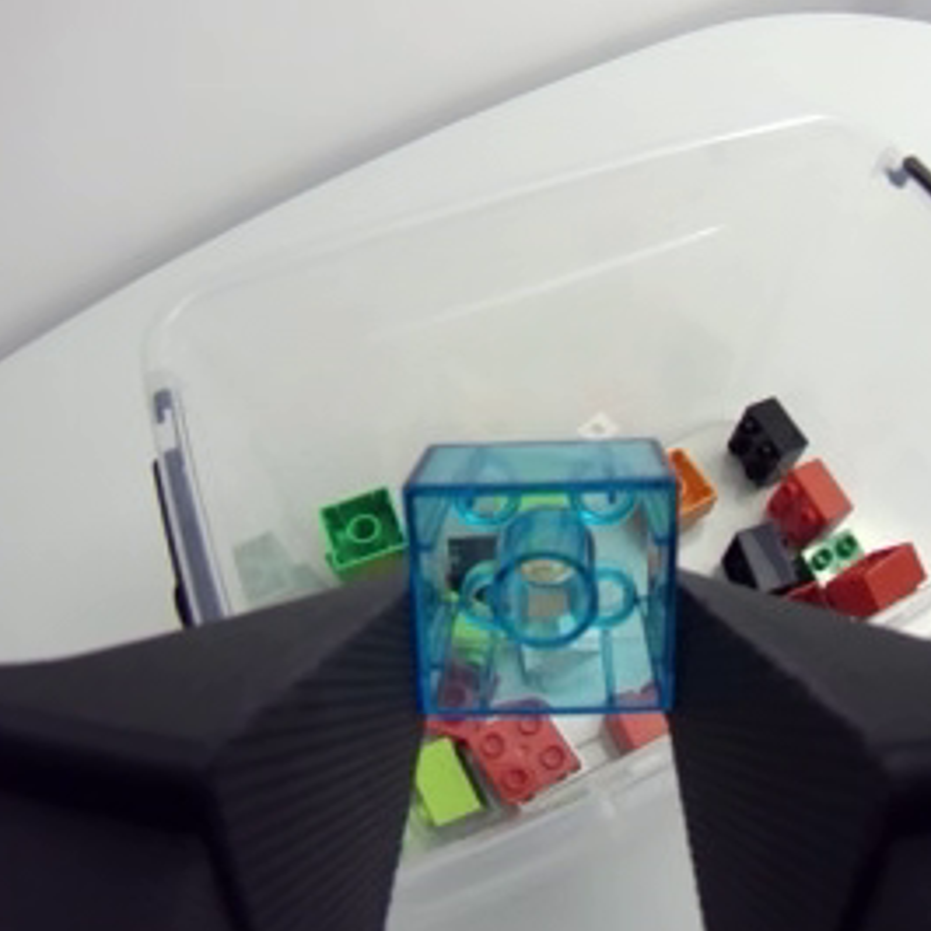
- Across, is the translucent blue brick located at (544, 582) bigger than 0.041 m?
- no
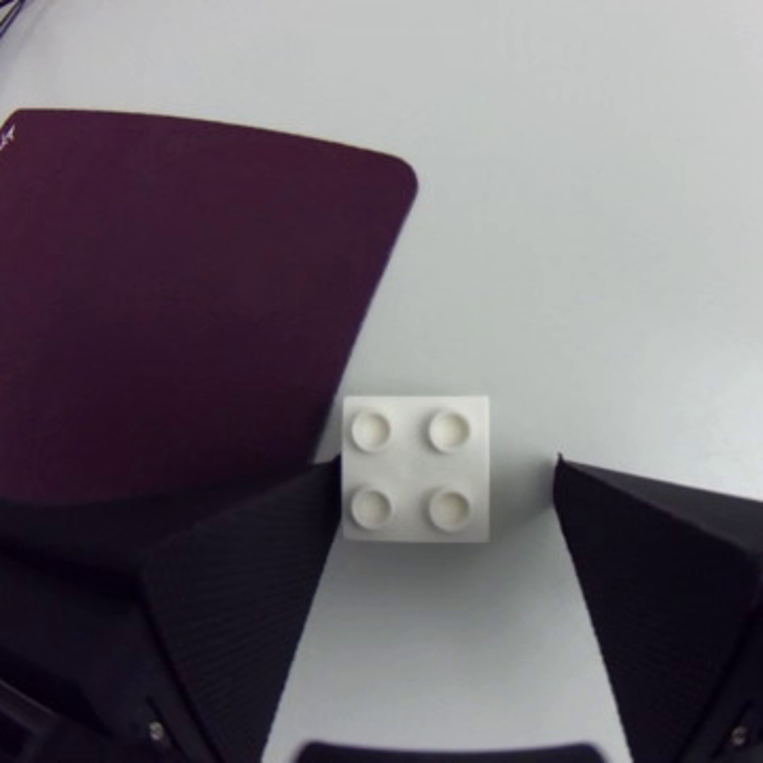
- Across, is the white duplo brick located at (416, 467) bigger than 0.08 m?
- no
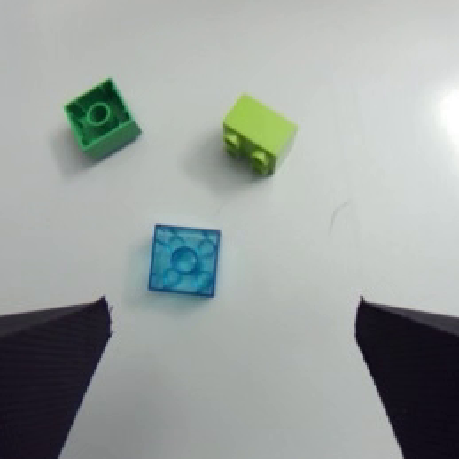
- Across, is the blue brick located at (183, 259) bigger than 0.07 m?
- no
